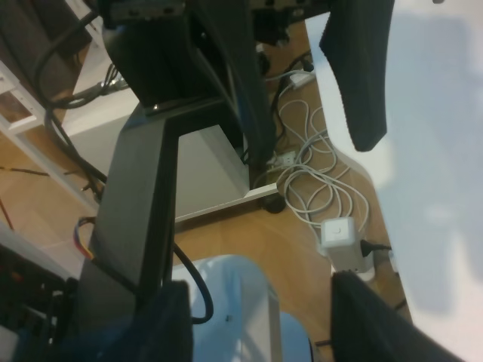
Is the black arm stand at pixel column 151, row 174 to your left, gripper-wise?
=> yep
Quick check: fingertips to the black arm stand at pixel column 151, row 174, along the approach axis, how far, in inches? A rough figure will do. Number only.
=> 12
